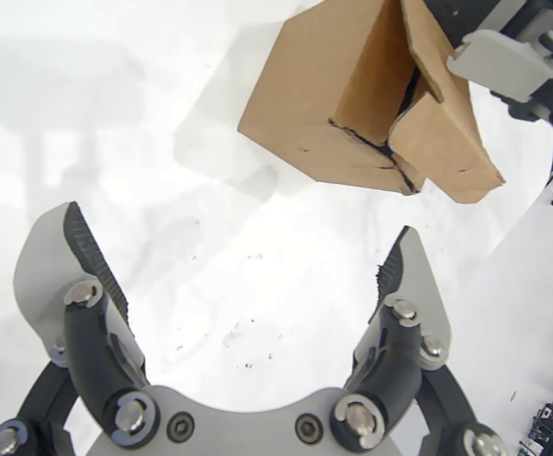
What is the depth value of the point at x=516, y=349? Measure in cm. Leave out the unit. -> 368.3
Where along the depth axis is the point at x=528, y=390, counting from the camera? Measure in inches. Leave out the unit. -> 178.8
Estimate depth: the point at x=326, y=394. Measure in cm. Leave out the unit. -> 6.4
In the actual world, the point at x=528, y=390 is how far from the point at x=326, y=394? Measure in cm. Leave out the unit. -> 623.0
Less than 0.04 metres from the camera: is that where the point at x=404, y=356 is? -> No.
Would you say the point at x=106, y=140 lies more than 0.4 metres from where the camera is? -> No.
